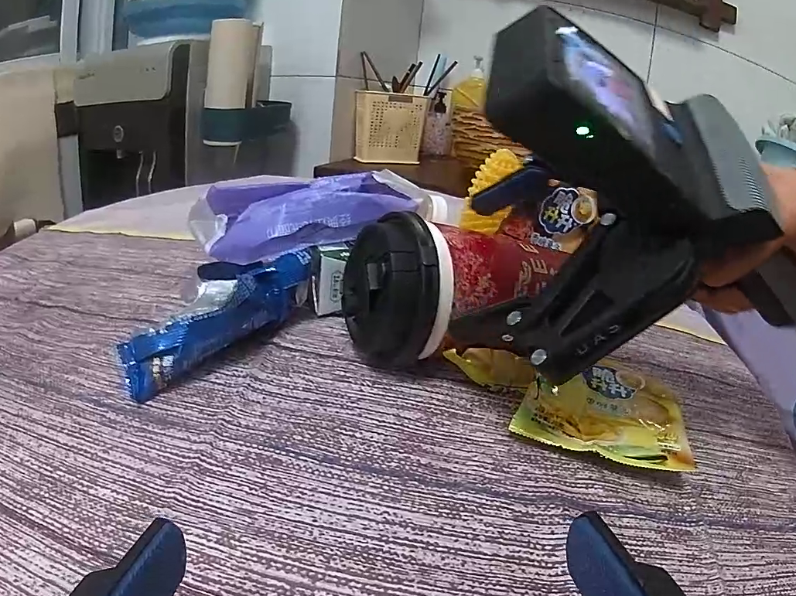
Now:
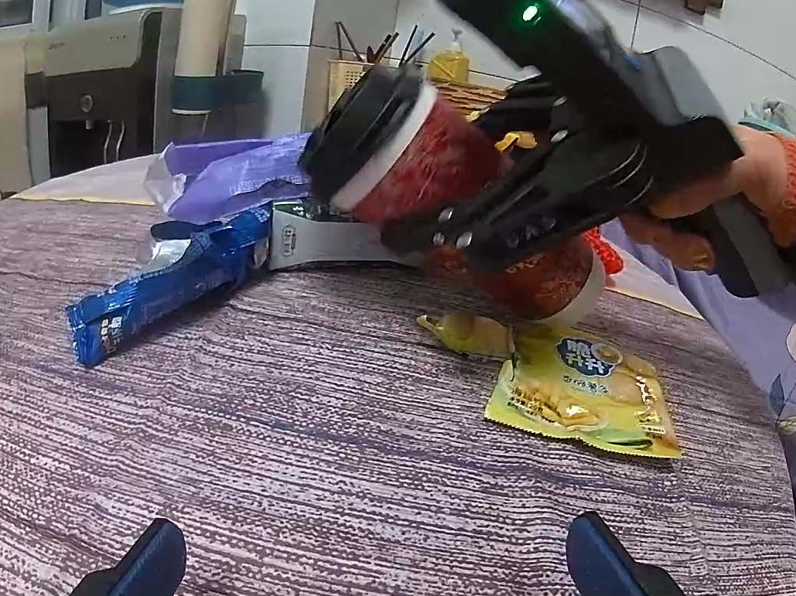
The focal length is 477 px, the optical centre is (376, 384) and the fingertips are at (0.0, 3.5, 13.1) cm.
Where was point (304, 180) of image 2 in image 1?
[341, 224]
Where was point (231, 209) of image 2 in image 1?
[272, 251]
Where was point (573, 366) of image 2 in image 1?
[597, 389]
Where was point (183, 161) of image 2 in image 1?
[224, 202]
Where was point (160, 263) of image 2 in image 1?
[207, 303]
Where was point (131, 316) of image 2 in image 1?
[182, 355]
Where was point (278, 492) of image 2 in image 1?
[328, 522]
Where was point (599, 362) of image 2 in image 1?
[623, 387]
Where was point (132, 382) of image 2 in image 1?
[184, 418]
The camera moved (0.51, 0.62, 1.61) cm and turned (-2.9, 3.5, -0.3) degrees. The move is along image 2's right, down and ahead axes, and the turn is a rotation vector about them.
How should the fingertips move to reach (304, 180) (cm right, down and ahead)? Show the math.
In image 1: (341, 224)
Lens distortion: too large to triangulate
Estimated depth: about 28.1 cm
Right of the camera: about -4.6 cm
Down from the camera: about -13.0 cm
From the fingertips = (right, down, depth) - fingertips = (-4.6, -13.0, 28.1) - (0.0, 3.5, 13.1) = (-4.6, -16.5, 15.0) cm
Between the fingers? no
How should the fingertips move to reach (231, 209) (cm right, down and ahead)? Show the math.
In image 1: (272, 251)
Lens distortion: too large to triangulate
Estimated depth: about 27.1 cm
Right of the camera: about -9.0 cm
Down from the camera: about -10.8 cm
From the fingertips = (right, down, depth) - fingertips = (-9.0, -10.8, 27.1) - (0.0, 3.5, 13.1) = (-9.0, -14.3, 14.0) cm
Between the fingers? no
